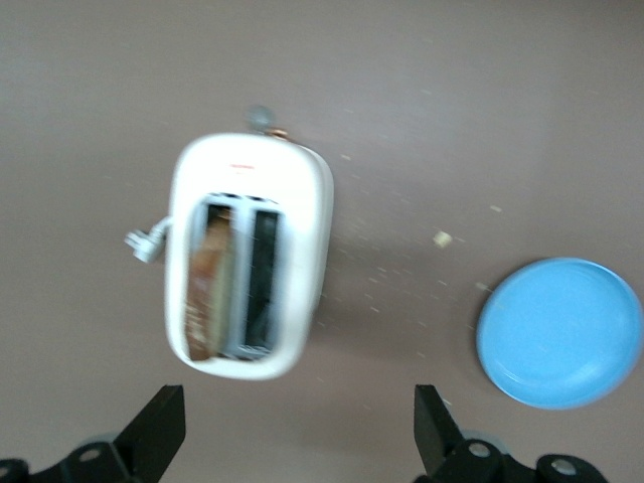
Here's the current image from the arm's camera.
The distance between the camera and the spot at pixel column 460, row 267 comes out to 0.495 m.
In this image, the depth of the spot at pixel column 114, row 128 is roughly 0.479 m.
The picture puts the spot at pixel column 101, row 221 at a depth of 0.501 m.
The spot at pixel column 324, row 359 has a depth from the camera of 0.525 m.
